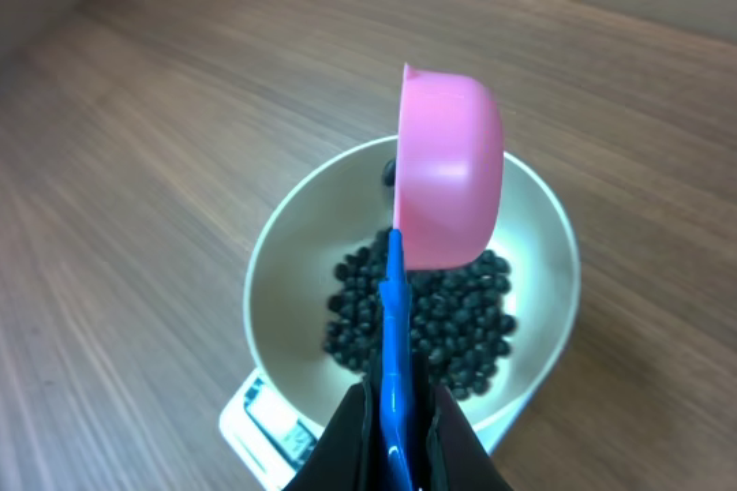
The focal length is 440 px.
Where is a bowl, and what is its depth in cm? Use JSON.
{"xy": [326, 220], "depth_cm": 27.8}
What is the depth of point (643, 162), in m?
0.32
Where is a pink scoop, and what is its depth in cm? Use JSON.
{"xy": [451, 134], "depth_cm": 13.9}
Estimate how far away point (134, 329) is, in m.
0.37
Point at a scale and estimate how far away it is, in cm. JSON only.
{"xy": [272, 441], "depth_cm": 28.3}
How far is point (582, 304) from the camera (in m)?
0.29
